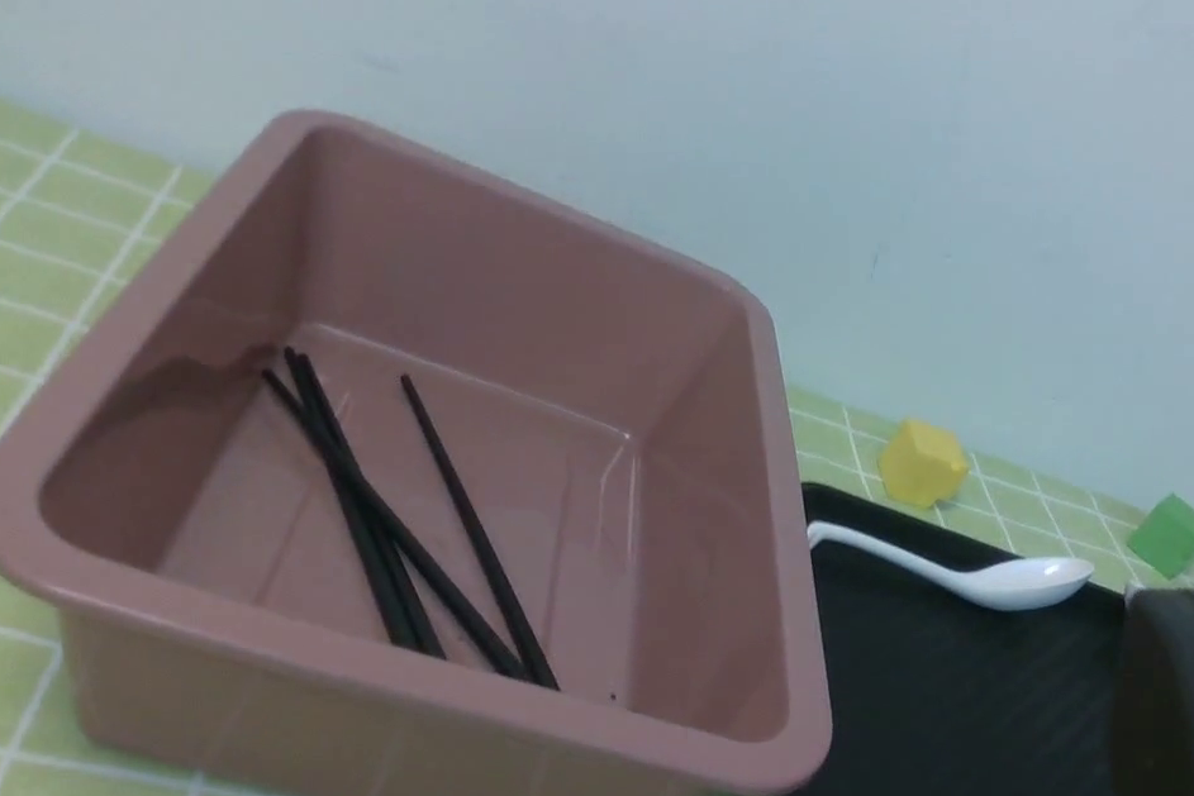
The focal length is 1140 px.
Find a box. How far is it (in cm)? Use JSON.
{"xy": [509, 273], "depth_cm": 51.0}
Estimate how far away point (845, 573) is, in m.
0.55
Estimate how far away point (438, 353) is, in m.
0.53
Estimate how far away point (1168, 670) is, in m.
0.10
